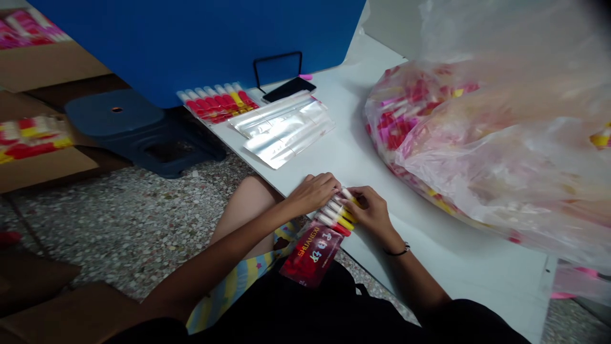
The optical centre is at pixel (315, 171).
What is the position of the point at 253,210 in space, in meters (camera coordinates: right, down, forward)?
(-0.131, 0.111, 0.319)

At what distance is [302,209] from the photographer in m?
0.27

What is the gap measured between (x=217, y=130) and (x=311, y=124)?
22.3 centimetres

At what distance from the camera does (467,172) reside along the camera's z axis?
0.26m

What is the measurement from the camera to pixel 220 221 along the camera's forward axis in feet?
1.05

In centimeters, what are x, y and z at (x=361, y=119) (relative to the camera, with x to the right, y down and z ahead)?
(14.2, -20.6, 45.2)

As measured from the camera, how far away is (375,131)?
14.43 inches

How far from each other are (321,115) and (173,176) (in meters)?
0.99

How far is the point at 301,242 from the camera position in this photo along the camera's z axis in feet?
0.91

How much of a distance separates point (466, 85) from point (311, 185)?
15.59 inches

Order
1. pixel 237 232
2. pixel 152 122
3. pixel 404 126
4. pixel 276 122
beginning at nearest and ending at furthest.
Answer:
pixel 237 232 < pixel 404 126 < pixel 276 122 < pixel 152 122

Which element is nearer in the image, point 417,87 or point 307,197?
point 307,197

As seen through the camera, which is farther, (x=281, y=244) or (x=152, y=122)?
(x=152, y=122)

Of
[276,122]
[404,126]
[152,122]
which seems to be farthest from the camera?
[152,122]

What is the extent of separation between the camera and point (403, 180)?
1.185 feet

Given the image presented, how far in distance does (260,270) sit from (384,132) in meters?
0.46

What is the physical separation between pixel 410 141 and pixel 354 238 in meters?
0.27

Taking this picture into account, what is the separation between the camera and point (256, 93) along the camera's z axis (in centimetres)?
41.4

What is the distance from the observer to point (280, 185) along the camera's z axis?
32.2cm

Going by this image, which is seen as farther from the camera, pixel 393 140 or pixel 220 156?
pixel 220 156

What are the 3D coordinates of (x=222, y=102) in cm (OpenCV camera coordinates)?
(-19.9, -19.8, 32.3)

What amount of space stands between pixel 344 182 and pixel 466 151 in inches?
8.68

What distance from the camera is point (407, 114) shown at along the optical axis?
31.3cm
